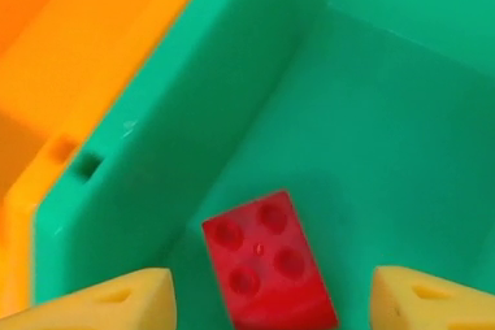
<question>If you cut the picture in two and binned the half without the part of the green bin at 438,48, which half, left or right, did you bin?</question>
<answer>left</answer>
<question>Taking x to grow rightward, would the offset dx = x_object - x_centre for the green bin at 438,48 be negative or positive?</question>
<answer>positive</answer>
